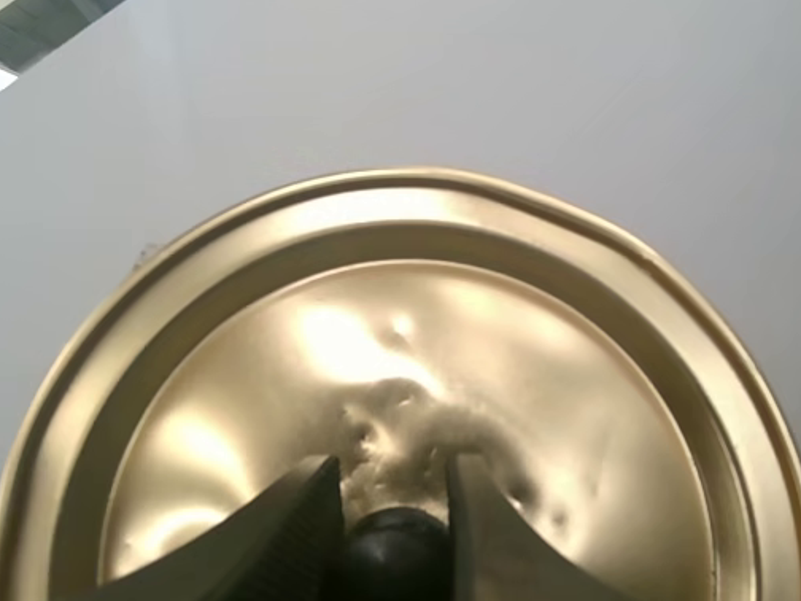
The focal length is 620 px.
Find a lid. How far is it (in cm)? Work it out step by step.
Pixel: (406, 318)
Edges: (47, 378), (798, 461)
Apparent span = √((798 - 47)² + (461 - 378)²) = 756 px
Actual span ≈ 16.0 cm
Depth = focal length × actual span / apparent span = 620 × 16.0 / 756 = 13.1 cm
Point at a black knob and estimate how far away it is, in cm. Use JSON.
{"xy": [388, 584], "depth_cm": 11.2}
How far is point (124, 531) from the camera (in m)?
0.146
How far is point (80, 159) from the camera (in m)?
0.411
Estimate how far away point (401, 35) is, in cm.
42.2
